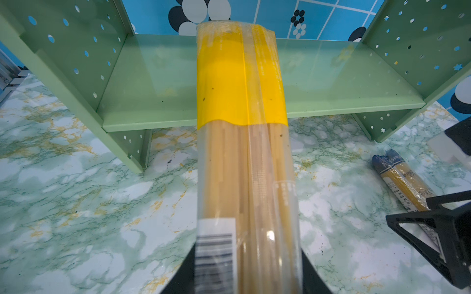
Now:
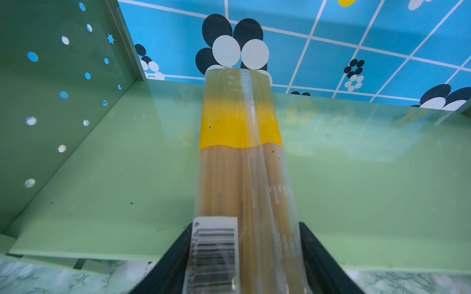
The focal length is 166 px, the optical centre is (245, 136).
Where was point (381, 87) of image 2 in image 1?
[319, 33]
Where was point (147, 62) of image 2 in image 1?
hidden
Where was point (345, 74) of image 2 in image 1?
[292, 23]
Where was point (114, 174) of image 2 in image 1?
[142, 90]
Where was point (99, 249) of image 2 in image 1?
[152, 120]
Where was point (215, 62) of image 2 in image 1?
[186, 19]
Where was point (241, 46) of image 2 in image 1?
[207, 3]
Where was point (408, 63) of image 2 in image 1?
[335, 10]
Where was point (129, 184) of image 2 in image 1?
[155, 94]
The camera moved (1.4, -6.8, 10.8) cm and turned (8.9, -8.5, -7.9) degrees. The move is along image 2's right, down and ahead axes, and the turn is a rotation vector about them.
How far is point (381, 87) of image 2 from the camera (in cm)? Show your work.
Same point in image 1: (319, 33)
Lens distortion: small, but non-square pixels can throw off triangulation
Depth ≈ 37.2 cm
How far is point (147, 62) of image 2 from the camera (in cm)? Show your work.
Same point in image 1: hidden, so can't triangulate
Depth ≈ 34.1 cm
